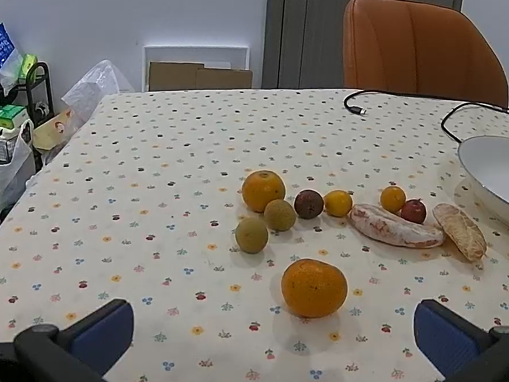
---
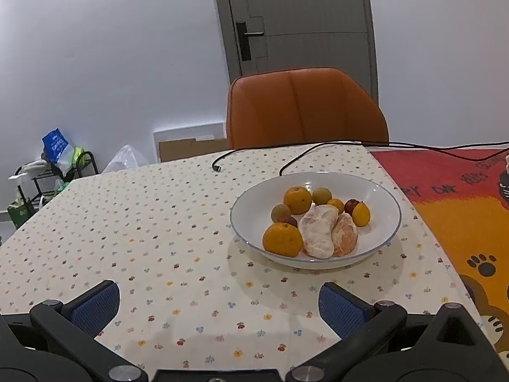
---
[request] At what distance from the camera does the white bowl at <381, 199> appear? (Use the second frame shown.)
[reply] 36.4 cm
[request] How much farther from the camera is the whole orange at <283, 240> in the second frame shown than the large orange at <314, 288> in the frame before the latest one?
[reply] 5.0 cm
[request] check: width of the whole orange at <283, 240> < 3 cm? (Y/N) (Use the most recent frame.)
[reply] N
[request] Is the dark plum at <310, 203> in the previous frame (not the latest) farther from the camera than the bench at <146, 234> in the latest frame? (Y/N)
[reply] N
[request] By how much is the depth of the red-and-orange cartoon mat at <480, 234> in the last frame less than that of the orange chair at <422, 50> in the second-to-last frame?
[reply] 56.4 cm
